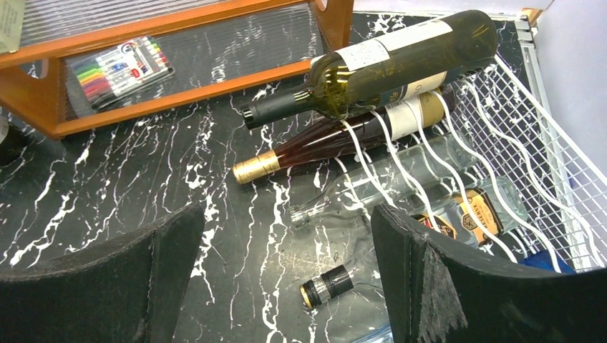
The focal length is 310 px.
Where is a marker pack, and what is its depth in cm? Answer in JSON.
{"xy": [122, 68], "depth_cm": 51.4}
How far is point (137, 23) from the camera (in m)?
0.38
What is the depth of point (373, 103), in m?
0.34
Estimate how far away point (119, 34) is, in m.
0.37
